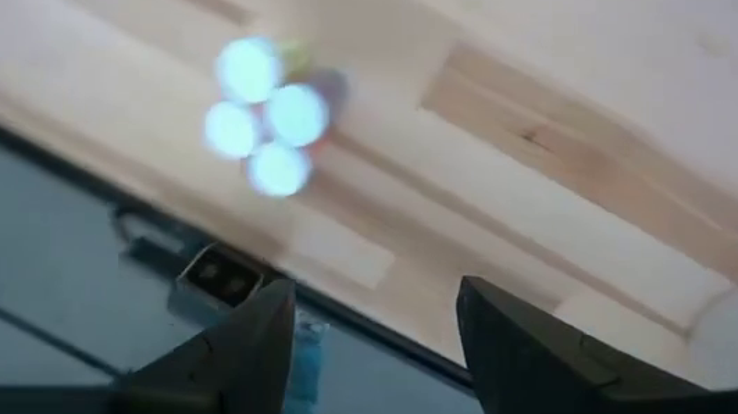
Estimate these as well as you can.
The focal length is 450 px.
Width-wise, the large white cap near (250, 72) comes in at 30mm.
